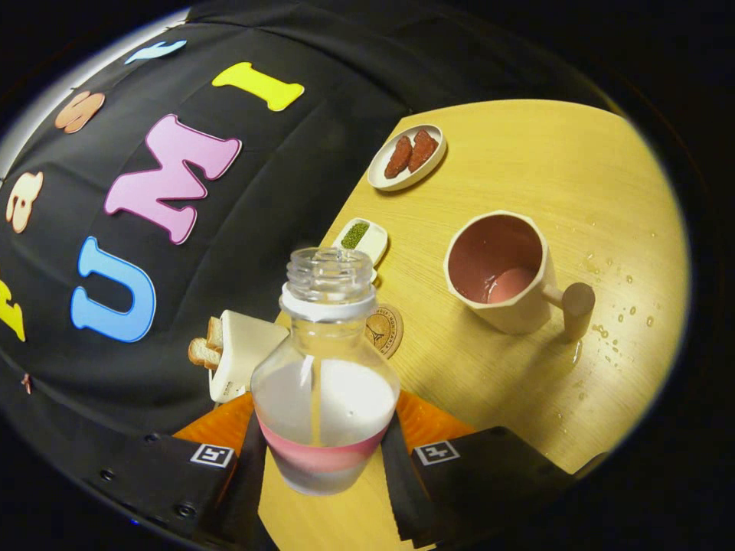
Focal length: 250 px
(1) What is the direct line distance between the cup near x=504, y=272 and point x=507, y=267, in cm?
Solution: 0.7 centimetres
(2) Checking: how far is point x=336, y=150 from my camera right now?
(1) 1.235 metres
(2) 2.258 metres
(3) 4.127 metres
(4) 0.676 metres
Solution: (4) 0.676 metres
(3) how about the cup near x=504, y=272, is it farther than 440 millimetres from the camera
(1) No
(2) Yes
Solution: (1) No
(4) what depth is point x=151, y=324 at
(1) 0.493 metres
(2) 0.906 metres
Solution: (1) 0.493 metres
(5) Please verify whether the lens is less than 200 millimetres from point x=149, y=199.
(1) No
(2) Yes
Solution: (1) No
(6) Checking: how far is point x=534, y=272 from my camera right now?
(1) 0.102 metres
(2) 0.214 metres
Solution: (2) 0.214 metres
